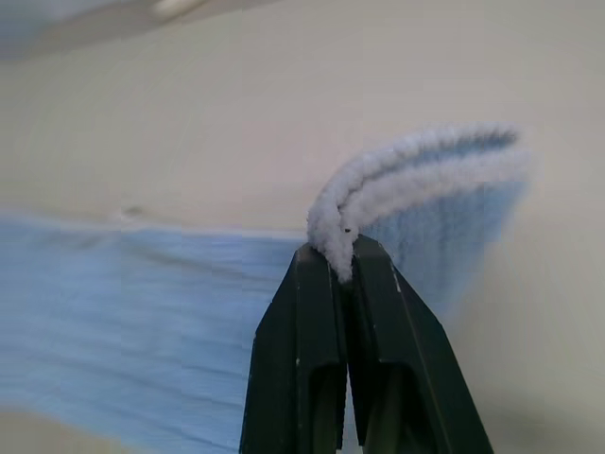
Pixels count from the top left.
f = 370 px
I'd like the distance from the camera to the point at 309,297. I need it in centimeters. Tell me briefly.
Looks like 6.8 centimeters.

depth from camera for the point at 152,407
I need it in centimeters. Tell me briefly.
Roughly 16.0 centimeters.

Compute the depth of the point at 197,241 in camera coordinates. I need it in centimeters. Tell me briefly.
About 21.4 centimeters from the camera.

Is the point at 527,417 further back in the scene than the point at 181,282?
no

How far off is the point at 101,346 from whoever took this picture, in centimeters? Tell me briefly.
Depth: 18.6 centimeters.

Give the depth of the point at 173,323 relative to the camera. I need it in centimeters. Tell me briefly.
Approximately 18.1 centimeters.

